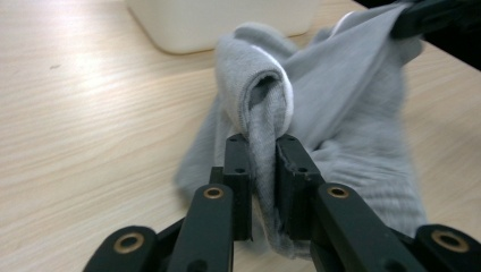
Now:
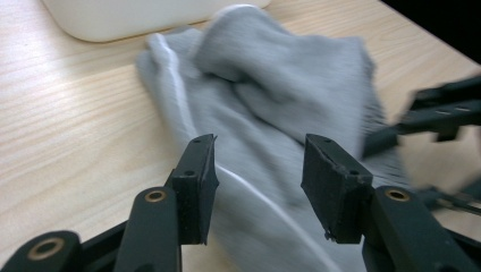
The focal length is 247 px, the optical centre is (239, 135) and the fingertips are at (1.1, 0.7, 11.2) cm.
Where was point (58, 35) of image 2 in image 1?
[150, 49]
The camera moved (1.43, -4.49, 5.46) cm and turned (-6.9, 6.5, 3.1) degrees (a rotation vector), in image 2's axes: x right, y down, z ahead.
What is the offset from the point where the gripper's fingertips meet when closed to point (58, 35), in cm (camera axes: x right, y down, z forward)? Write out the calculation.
Match in image 1: (150, 49)
Lens distortion: small
Without the rotation = (150, 49) rotated by (6.9, -6.5, -3.1) degrees = (105, 15)
Disparity in x = 105 - 58 = 47 px
Pixels from centre = 105 - 239 = -134 px
Depth = (focal length * move right - pixels from centre * move ahead) / disparity = (247 * 1.43 - (-134) * 5.46) / 47 = (353.21 - (-731.64)) / 47 = 1084.85 / 47 = 23.1 cm
Right of the camera: about -17.2 cm
Down from the camera: about -9.5 cm
Offset = (right, down, depth) - fingertips = (-17.2, -9.5, 23.1) - (1.1, 0.7, 11.2) = (-18.3, -10.2, 11.9) cm
Would the fingertips close on that exact spot? no
